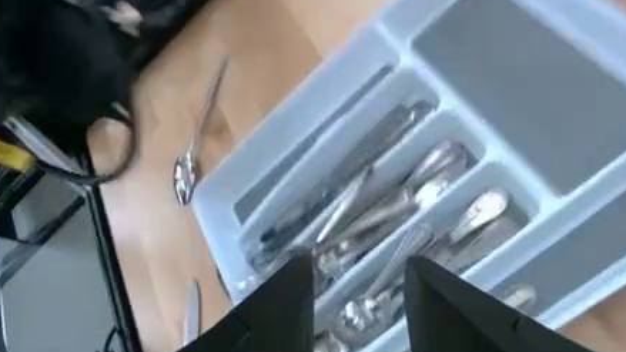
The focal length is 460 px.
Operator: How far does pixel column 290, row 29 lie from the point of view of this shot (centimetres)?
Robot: 57.4
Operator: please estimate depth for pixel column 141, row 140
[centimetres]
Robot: 67.5
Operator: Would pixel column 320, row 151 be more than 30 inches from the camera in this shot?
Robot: No.
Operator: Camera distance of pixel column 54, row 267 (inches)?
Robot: 82.9
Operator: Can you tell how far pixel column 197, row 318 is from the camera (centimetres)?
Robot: 52.0
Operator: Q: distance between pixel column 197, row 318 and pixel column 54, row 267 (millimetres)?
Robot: 1922
